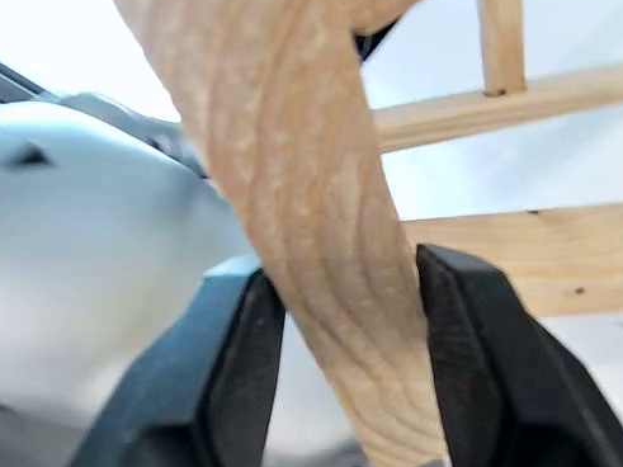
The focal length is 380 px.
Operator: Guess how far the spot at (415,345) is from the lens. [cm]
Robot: 9
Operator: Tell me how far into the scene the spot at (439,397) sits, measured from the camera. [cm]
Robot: 7
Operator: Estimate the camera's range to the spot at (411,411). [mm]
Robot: 105
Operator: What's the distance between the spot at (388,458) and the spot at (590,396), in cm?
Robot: 8
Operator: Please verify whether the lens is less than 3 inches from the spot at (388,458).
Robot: no
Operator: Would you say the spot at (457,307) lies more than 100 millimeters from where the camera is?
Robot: no
